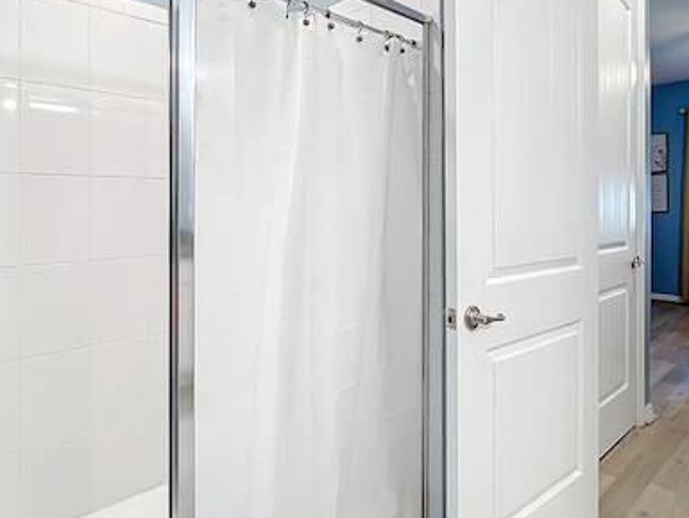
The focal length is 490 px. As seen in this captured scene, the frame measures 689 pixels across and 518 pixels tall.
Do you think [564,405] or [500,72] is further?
[564,405]

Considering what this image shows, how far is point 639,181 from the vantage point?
8.66 feet

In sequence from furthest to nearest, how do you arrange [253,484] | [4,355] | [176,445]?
[4,355]
[253,484]
[176,445]

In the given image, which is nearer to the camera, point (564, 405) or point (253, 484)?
point (253, 484)

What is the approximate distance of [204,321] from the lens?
108 cm

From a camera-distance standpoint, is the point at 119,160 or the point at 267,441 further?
the point at 119,160

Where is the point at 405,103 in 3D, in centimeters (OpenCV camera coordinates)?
(19, -51, 155)

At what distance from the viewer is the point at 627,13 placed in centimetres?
247

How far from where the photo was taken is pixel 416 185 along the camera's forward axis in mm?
1638

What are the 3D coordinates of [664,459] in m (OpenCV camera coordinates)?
(1.43, 0.88, 2.47)

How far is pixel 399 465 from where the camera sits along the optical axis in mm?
1701

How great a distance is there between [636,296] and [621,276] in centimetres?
22

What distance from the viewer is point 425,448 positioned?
1793 millimetres

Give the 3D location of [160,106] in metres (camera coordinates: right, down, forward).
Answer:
(-0.74, -0.61, 1.85)

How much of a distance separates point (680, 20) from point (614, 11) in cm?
238

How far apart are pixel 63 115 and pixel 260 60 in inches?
36.7

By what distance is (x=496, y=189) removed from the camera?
1.34 m

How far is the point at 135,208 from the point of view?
6.02 ft

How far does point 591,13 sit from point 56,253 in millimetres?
2029

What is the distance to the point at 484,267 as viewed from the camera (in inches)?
52.5

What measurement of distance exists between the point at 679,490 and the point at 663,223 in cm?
491

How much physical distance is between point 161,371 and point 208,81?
134 cm

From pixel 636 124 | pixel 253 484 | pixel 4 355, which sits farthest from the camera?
pixel 636 124
